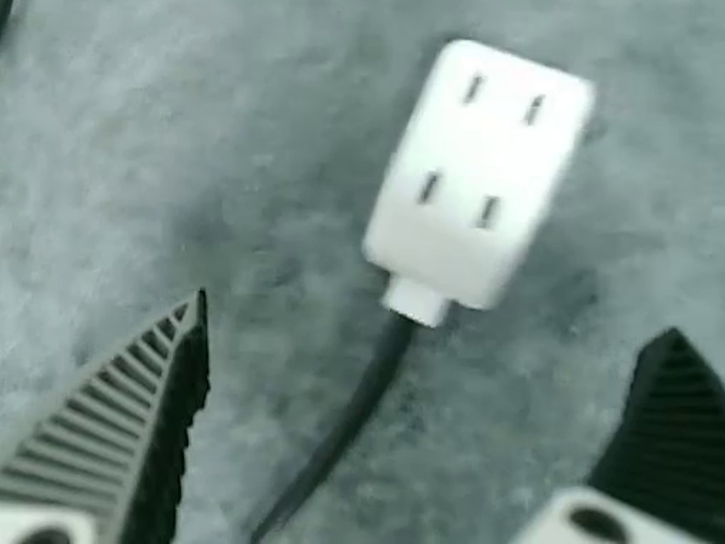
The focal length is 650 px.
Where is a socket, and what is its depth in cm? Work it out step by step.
Location: (476, 177)
Edges: (409, 319), (525, 59)
Span in pixels = sqrt((525 - 409)**2 + (319 - 59)**2) = 285 px
True span ~ 5.7 cm
Distance = focal length * true span / span in pixels = 650 * 5.7 / 285 = 13.0 cm
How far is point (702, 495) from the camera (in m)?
0.07
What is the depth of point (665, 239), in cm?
13.7
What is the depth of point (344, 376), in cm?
14.9
